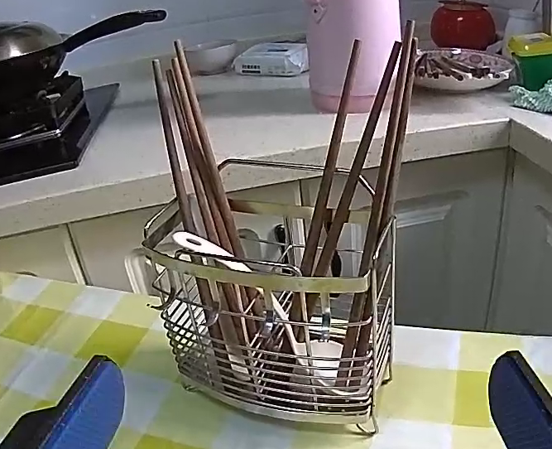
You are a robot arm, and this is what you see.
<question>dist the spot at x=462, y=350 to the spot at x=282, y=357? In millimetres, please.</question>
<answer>163</answer>
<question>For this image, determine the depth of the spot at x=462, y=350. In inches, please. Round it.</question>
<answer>16</answer>
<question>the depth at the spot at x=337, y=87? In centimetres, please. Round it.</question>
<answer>66</answer>
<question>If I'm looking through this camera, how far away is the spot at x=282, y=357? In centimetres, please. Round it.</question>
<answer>35</answer>
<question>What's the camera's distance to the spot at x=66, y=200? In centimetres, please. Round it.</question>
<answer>56</answer>
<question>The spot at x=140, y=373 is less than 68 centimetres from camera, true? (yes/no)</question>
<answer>Yes</answer>
